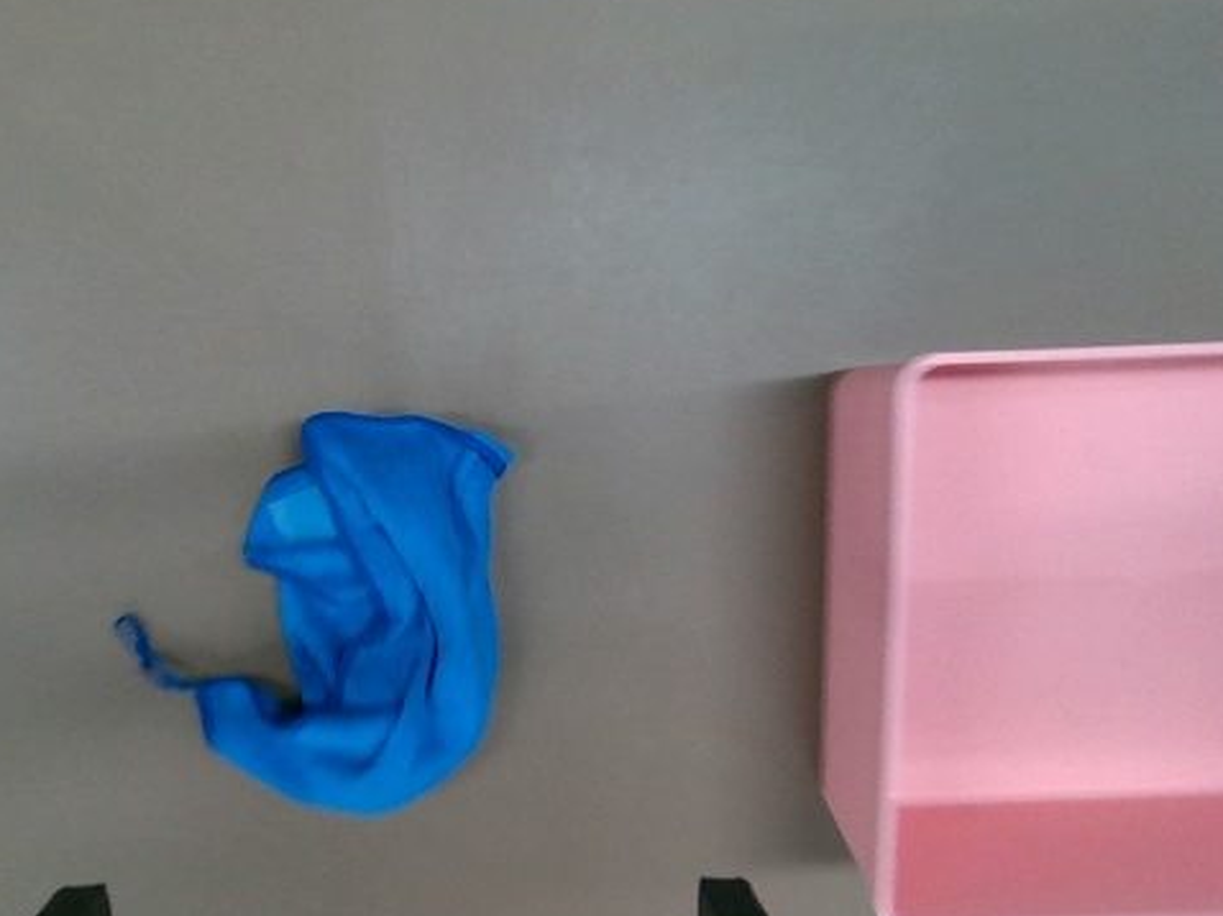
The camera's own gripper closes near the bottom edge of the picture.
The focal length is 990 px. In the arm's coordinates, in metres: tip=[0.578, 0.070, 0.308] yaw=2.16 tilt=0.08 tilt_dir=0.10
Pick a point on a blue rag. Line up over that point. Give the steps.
Blue rag: at (372, 533)
Where the gripper would land: (465, 552)
Gap right in the image ≈ -0.042 m
Gap up in the image ≈ 0.010 m
Image right, in the arm's axes = (cos(yaw), sin(yaw)) = (cos(2.16), sin(2.16)) = (-0.556, 0.831)
Image up, in the arm's axes = (-sin(yaw), cos(yaw)) = (-0.831, -0.556)
Move = gap right × image right + gap up × image up = -0.042 × (-0.556, 0.831) + 0.010 × (-0.831, -0.556) = (0.015, -0.040) m
Goal = tip + move = (0.578, 0.070) + (0.015, -0.040) = (0.593, 0.030) m
Distance to move = √(0.015² + (-0.040)²) = 0.043 m
Lined up before moving (within 0.02 m)? 0.043 ≥ 0.02, so no
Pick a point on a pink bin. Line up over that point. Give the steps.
Pink bin: at (1055, 643)
Where the gripper would land: (465, 552)
Gap right in the image ≈ 0.283 m
Gap up in the image ≈ -0.051 m
Image right, in the arm's axes = (cos(yaw), sin(yaw)) = (cos(2.16), sin(2.16)) = (-0.556, 0.831)
Image up, in the arm's axes = (-sin(yaw), cos(yaw)) = (-0.831, -0.556)
Move = gap right × image right + gap up × image up = 0.283 × (-0.556, 0.831) + (-0.051) × (-0.831, -0.556) = (-0.115, 0.264) m
Goal = tip + move = (0.578, 0.070) + (-0.115, 0.264) = (0.463, 0.334) m
Distance to move = √((-0.115)² + 0.264²) = 0.288 m
Lined up before moving (within 0.02 m)? 0.288 ≥ 0.02, so no
